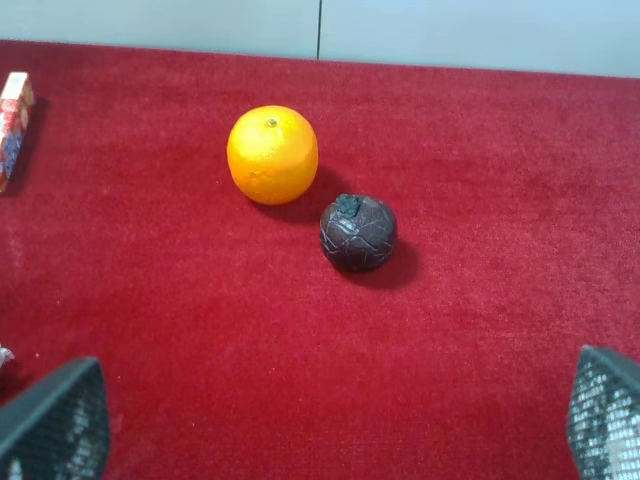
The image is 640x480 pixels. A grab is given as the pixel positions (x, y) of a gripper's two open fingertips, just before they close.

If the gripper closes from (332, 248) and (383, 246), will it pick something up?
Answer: No

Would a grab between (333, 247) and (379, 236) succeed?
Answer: No

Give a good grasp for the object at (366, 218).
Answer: [[305, 234], [408, 251]]

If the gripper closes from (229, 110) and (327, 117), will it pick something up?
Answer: No

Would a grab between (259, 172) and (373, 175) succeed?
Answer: No

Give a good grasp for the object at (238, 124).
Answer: [[215, 155], [328, 157]]

